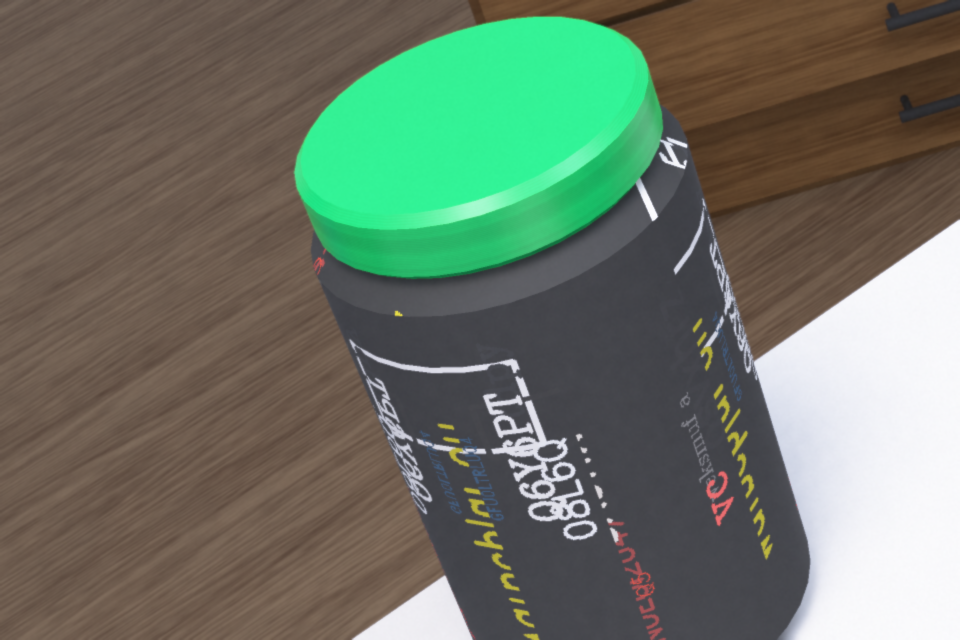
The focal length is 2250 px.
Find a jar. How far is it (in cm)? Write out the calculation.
Pixel: (554, 339)
Opposite edges: (374, 408), (734, 299)
Apparent size = sqrt((734 - 374)^2 + (408 - 299)^2) = 376 px
Physical size: about 7.6 cm
Depth = focal length * physical size / apparent size = 2250 * 7.6 / 376 = 45.5 cm
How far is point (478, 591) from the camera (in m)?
0.472
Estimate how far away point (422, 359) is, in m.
0.429
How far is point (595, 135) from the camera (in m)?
0.415
